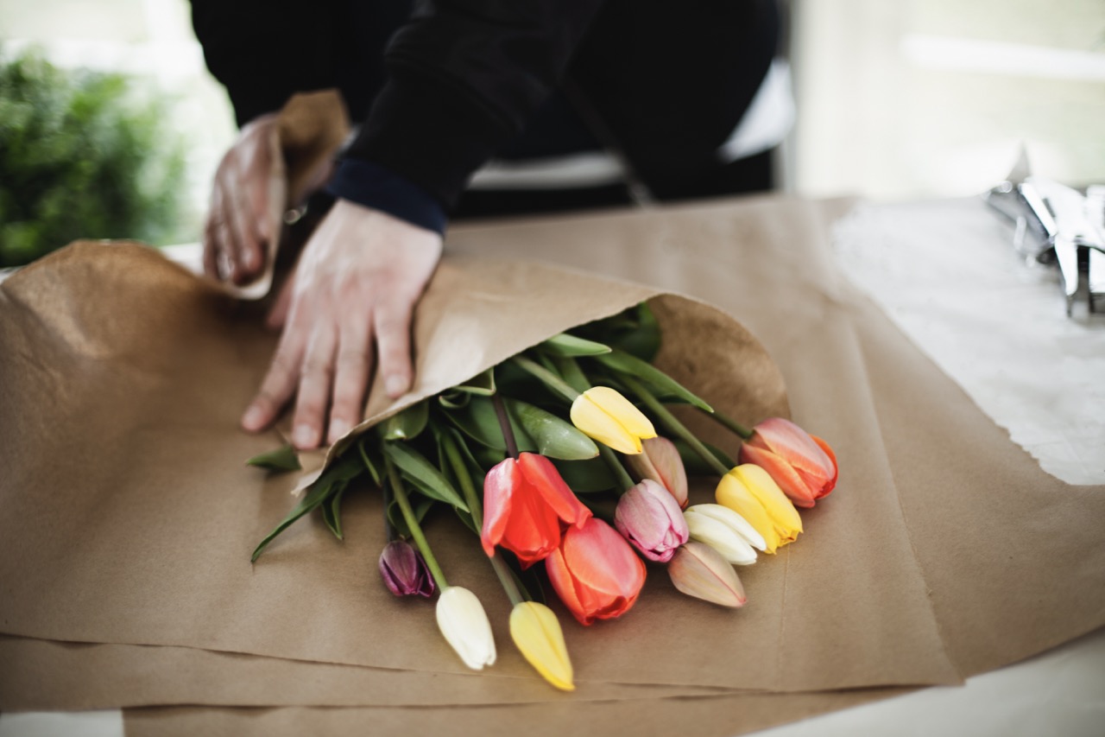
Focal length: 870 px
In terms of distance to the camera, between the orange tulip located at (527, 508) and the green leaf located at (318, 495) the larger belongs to the green leaf.
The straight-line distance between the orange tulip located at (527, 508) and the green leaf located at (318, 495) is 6 inches.
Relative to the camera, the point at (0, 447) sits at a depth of 22 inches.
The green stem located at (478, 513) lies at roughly 19 inches from the camera.
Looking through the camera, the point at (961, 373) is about 25 inches away.
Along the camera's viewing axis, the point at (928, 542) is 19 inches out.
